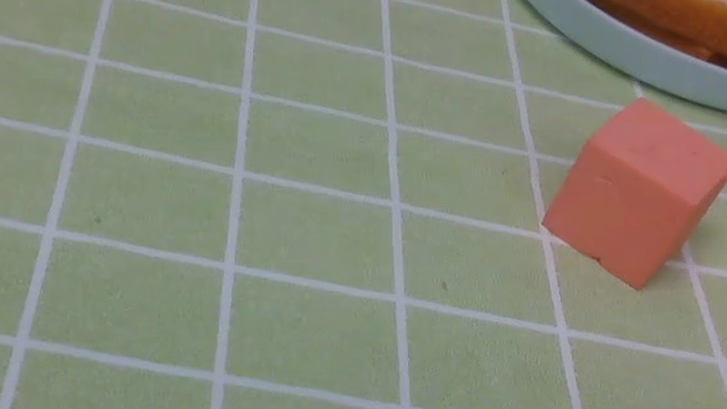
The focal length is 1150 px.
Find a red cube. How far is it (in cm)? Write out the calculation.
Position in the image: (639, 192)
Endpoints: (592, 258), (682, 124)
Apparent span = sqrt((682 - 592)^2 + (258 - 124)^2) = 161 px
Real span: about 4.5 cm
Distance from the camera = focal length * real span / apparent span = 1150 * 4.5 / 161 = 32.1 cm
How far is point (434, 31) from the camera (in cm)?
40.3
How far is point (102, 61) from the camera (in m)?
0.342
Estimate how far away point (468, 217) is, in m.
0.333
